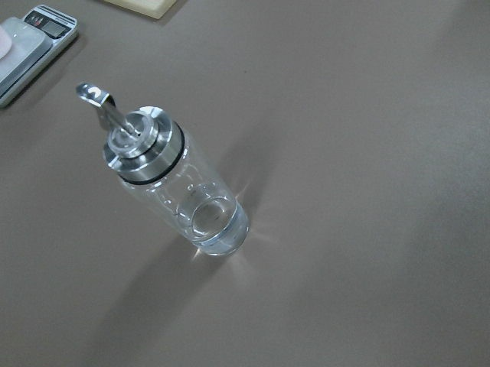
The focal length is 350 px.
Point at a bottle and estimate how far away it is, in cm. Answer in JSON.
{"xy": [158, 162], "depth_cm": 22.4}
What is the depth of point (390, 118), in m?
0.372
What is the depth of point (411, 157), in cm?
34.6
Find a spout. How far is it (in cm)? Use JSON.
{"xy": [111, 118], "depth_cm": 20.9}
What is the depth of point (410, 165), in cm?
34.3
